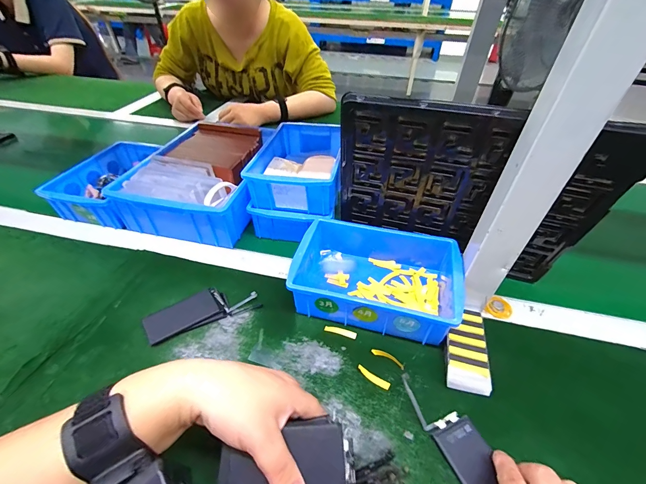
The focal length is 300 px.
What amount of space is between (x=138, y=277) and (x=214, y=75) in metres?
0.796

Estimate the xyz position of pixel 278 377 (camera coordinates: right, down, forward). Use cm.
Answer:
(-3.6, 11.0, 24.5)

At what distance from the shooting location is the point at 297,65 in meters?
0.882

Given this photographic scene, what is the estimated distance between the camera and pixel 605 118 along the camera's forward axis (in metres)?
0.226

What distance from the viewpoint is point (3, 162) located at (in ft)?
2.630

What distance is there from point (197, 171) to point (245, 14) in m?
0.588

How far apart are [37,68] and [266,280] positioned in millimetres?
1598

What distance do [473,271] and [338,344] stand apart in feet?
0.586

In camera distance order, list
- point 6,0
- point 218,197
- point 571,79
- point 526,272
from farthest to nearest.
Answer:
1. point 6,0
2. point 218,197
3. point 526,272
4. point 571,79

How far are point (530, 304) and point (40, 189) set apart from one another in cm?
76.9

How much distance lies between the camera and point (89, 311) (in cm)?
39.1

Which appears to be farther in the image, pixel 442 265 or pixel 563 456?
pixel 442 265

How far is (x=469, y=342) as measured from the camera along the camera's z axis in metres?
0.343

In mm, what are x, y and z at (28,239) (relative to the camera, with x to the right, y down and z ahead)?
(-488, -4, 503)

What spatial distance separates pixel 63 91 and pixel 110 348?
104.6 cm

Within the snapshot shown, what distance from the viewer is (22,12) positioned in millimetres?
1187

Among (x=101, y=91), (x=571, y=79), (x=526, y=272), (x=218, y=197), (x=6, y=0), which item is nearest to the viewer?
(x=571, y=79)

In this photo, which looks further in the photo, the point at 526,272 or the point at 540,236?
the point at 526,272

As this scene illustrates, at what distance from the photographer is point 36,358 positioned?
344 mm

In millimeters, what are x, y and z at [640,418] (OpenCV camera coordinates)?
(318, 178, 305)

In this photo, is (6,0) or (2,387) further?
(6,0)

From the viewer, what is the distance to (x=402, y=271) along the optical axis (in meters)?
0.432

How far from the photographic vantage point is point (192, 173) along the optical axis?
1.654 feet
